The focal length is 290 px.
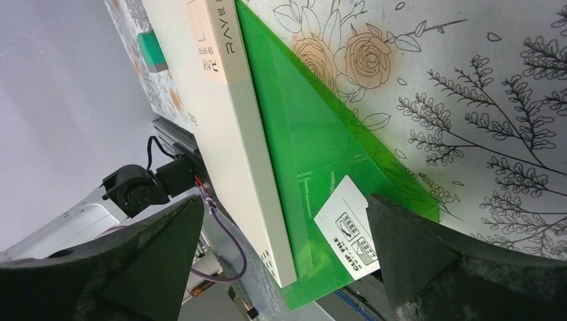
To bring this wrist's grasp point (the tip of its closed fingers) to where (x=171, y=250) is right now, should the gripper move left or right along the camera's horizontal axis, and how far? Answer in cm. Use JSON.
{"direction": "left", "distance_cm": 4.2}

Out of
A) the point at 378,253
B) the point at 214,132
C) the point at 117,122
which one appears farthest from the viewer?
the point at 117,122

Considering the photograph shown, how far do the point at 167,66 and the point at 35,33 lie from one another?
0.429 meters

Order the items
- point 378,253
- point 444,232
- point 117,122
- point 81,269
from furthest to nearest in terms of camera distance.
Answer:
1. point 117,122
2. point 378,253
3. point 444,232
4. point 81,269

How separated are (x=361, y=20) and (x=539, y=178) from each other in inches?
3.63

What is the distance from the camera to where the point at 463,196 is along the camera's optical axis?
126mm

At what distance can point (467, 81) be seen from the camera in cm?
10.4

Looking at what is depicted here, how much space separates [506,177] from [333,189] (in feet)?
0.313

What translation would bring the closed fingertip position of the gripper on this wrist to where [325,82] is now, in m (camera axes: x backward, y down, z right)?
(-0.015, -0.065, 0.023)

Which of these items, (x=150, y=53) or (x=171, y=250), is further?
(x=150, y=53)

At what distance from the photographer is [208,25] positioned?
0.646 feet

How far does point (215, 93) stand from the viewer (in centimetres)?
24.7

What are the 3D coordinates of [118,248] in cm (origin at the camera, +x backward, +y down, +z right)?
(-7.8, 2.3, -4.6)

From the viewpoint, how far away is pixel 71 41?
63.6 centimetres

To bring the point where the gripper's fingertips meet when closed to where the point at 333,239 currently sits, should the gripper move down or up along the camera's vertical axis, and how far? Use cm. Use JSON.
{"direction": "down", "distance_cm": 3.5}

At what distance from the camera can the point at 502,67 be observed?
93mm

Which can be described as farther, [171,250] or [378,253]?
[378,253]

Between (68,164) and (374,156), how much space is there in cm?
78.6

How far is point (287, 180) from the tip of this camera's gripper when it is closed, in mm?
93

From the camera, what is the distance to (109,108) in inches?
27.99

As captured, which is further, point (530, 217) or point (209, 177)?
point (209, 177)

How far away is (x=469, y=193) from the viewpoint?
0.123m

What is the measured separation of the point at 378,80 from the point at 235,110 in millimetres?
118

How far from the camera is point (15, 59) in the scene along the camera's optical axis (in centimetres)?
59.1

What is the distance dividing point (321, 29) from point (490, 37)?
79 millimetres

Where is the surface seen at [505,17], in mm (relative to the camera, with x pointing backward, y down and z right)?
(-87, -45, 67)

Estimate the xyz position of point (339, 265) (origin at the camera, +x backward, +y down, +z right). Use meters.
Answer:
(-0.216, 0.076, 0.040)
